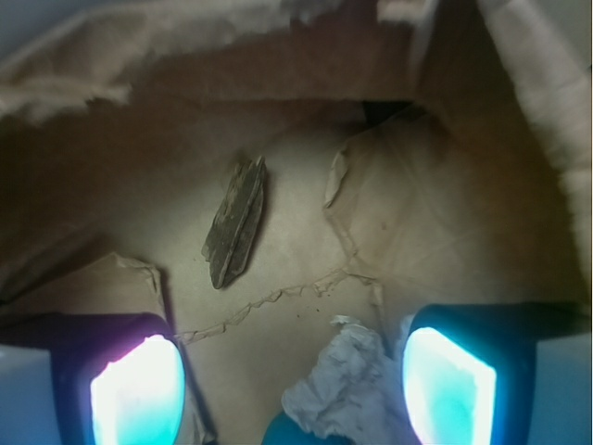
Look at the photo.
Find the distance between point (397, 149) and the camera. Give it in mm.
162 mm
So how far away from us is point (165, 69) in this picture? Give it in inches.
4 in
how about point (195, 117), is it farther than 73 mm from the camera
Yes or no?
Yes
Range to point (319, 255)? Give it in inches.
6 in
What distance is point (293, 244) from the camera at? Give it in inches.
7 in
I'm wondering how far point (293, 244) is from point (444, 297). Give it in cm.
8 cm
